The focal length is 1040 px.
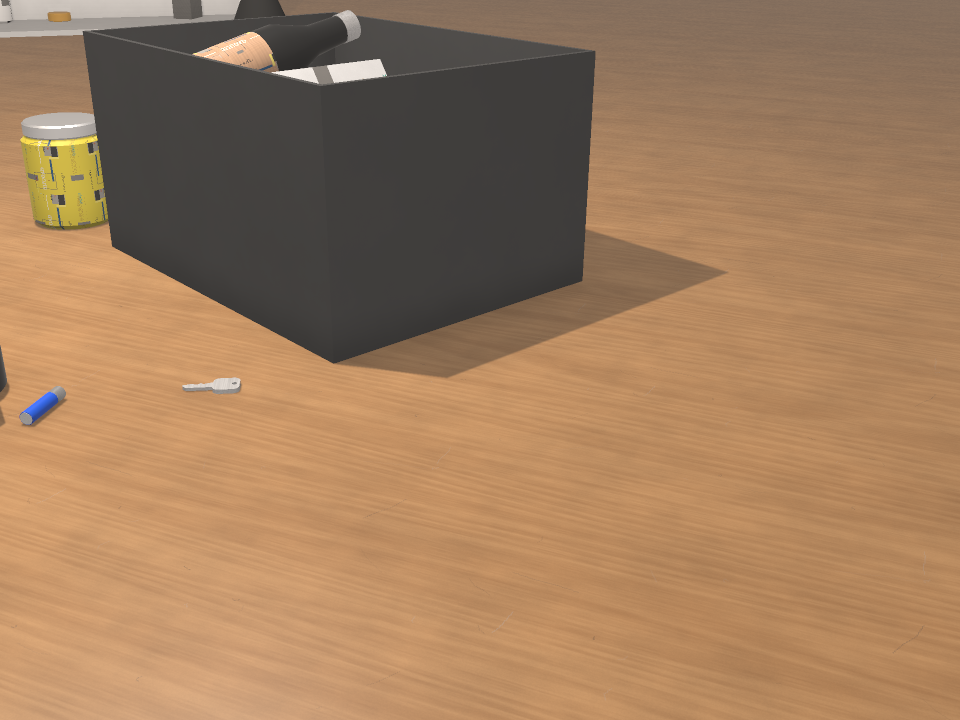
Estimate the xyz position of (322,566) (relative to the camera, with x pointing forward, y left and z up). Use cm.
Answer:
(59.0, 8.9, -11.7)

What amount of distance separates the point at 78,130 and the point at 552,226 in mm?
537

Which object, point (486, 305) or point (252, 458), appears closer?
point (252, 458)

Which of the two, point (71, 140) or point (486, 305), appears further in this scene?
point (71, 140)

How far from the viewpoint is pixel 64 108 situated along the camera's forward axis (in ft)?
5.860

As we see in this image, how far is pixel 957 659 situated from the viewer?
52.5 cm

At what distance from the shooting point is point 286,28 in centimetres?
103.9

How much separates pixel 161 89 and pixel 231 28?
0.722 ft

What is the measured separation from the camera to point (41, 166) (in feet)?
3.690

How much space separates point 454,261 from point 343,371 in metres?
0.146

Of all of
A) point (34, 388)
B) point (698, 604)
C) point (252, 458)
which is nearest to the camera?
point (698, 604)

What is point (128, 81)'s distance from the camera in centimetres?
97.4

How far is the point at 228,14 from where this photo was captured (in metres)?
3.024

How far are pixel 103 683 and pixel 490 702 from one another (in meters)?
0.186

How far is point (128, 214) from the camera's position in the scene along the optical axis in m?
1.054

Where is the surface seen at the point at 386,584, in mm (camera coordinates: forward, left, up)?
(575, 52, -124)

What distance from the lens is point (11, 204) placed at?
124.7 centimetres
